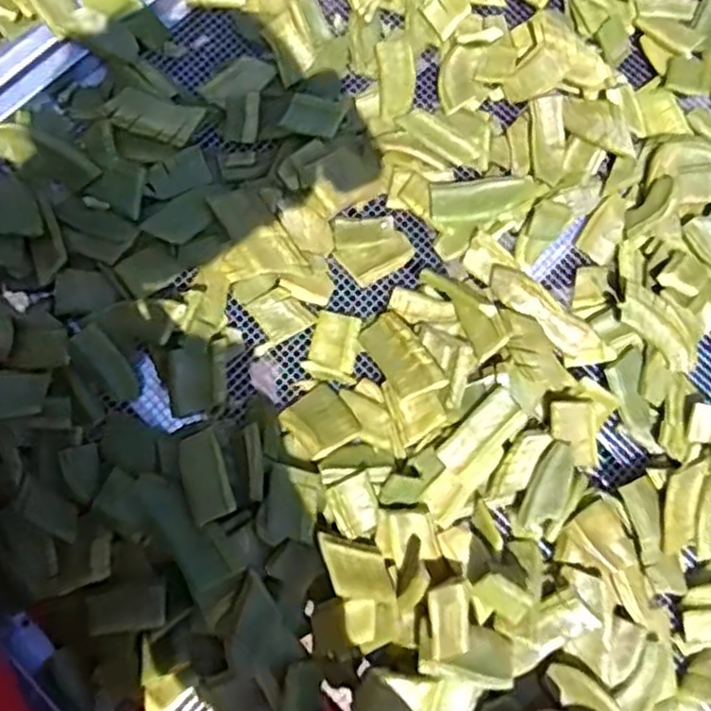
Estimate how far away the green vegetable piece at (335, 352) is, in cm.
57.3
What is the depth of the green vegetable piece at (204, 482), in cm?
52.1
